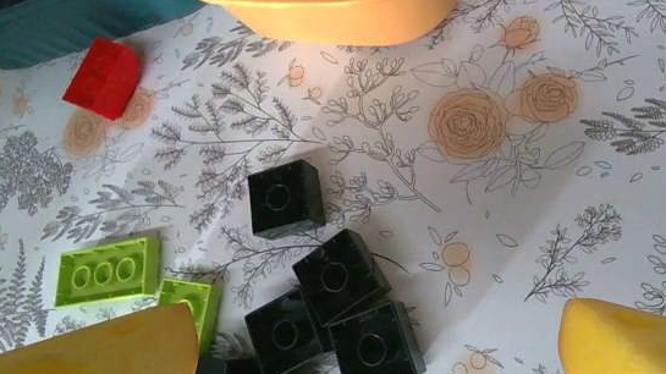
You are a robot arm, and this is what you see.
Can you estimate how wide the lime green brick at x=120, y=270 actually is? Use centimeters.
It measures about 3.1 centimeters.
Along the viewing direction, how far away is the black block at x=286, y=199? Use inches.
Somewhere near 9.3 inches.
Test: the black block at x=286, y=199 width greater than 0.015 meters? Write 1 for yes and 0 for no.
1
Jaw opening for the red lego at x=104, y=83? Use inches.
Just about 1.5 inches.
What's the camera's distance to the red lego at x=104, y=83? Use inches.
It's 12.0 inches away.
